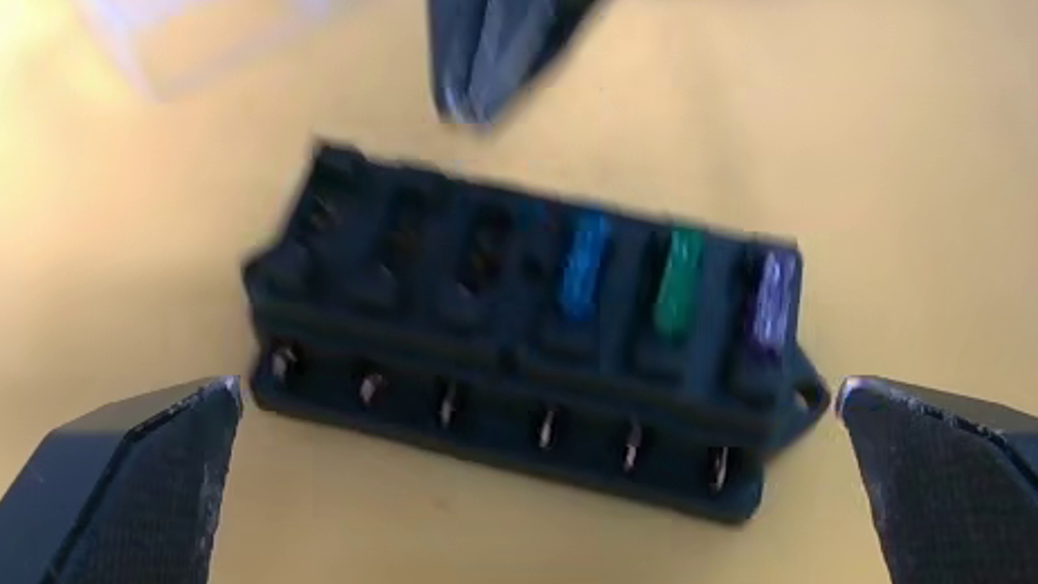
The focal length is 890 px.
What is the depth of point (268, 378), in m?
0.158
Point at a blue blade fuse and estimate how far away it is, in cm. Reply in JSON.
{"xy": [594, 227], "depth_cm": 15.2}
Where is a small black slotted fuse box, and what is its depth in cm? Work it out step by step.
Position in the image: (598, 349)
Endpoints: (508, 466), (565, 202)
Apparent span = sqrt((565 - 508)^2 + (466 - 202)^2) = 270 px
Physical span ≈ 4.7 cm
Distance from the camera = focal length * physical span / apparent span = 890 * 4.7 / 270 = 15.5 cm
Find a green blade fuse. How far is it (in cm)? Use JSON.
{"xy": [672, 315], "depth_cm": 14.2}
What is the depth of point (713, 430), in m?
0.143
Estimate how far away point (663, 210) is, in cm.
18.7
